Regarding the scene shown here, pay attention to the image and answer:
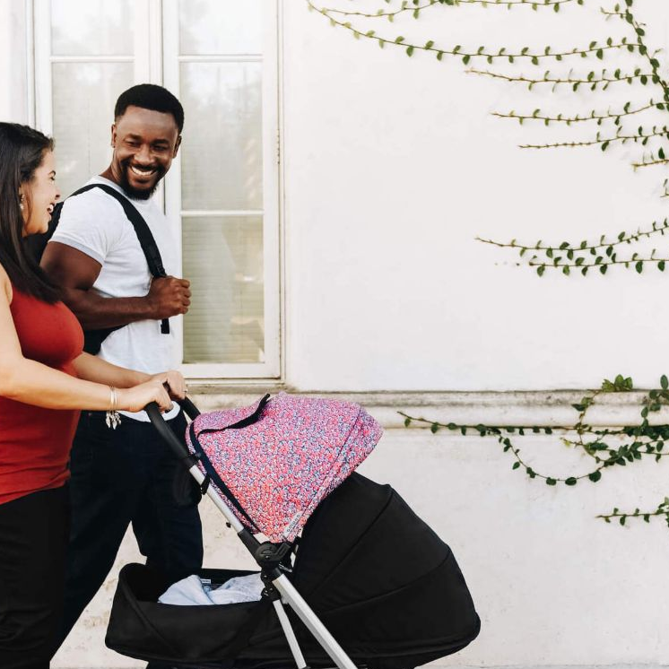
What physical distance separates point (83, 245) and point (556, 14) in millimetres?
2152

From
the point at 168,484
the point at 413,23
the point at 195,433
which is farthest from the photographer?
the point at 413,23

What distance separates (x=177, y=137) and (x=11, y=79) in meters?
1.12

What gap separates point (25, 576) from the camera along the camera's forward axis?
3262 mm

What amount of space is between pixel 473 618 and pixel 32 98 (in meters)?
2.81

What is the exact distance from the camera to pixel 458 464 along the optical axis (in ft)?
15.7

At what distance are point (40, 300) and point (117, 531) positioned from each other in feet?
3.00

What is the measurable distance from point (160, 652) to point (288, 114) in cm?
231

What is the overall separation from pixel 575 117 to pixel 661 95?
1.14ft

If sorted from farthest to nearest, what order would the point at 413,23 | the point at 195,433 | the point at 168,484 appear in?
the point at 413,23 → the point at 168,484 → the point at 195,433

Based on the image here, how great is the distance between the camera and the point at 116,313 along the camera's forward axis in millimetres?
3716

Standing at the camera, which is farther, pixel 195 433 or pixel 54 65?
pixel 54 65

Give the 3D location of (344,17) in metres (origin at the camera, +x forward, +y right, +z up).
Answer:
(4.71, 0.04, 1.20)

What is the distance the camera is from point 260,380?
4.95 m

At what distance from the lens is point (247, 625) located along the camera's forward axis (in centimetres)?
317

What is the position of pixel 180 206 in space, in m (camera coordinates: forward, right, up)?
(4.94, -0.62, 0.51)

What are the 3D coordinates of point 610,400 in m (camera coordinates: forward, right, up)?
(4.82, 1.06, -0.26)

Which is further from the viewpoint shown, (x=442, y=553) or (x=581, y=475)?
(x=581, y=475)

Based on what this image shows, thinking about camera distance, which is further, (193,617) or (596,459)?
(596,459)

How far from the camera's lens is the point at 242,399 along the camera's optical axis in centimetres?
476

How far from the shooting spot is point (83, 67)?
4.89m

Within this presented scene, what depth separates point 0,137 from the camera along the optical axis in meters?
3.27

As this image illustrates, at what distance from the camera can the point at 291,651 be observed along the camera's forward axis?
3.15 meters
